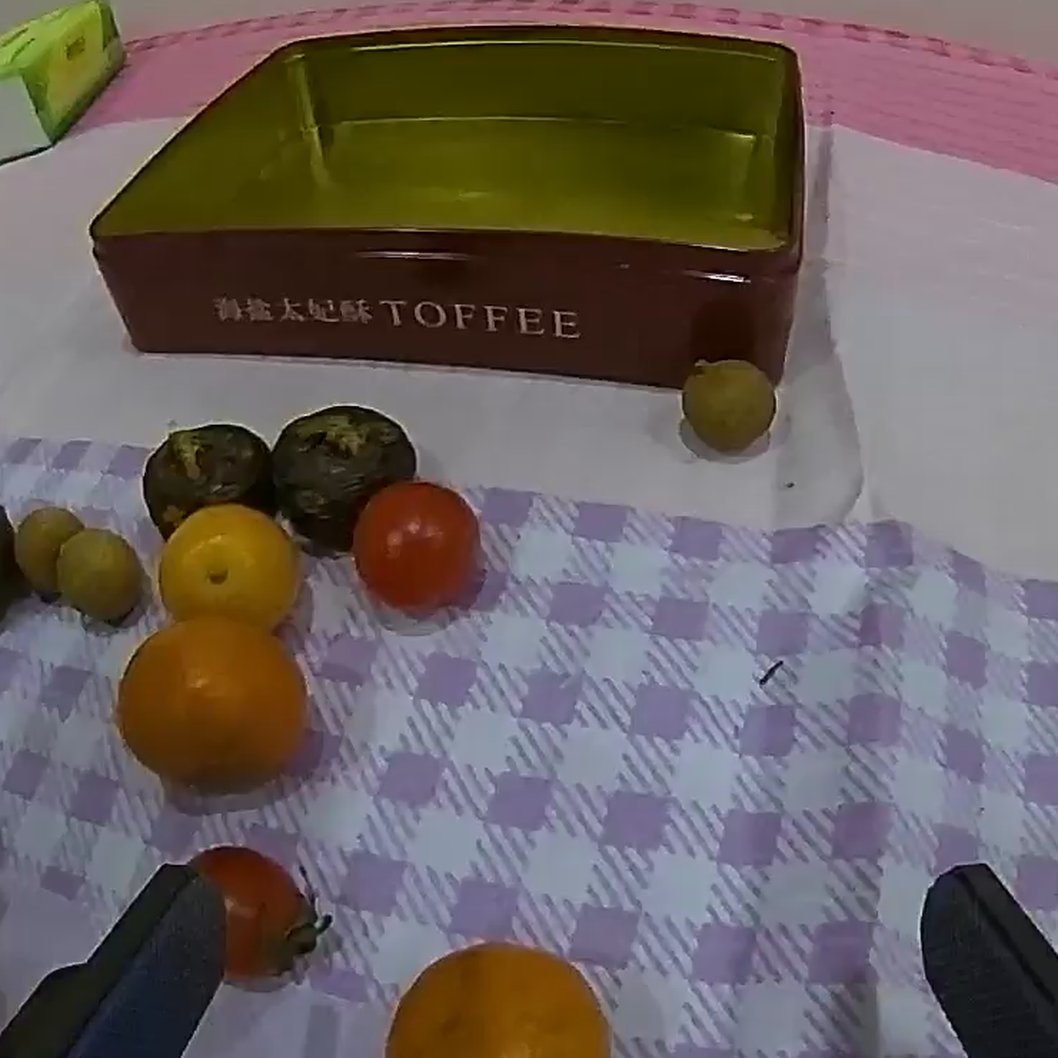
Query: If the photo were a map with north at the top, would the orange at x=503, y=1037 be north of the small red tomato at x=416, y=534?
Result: no
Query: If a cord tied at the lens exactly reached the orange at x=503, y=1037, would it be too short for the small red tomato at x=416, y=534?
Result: yes
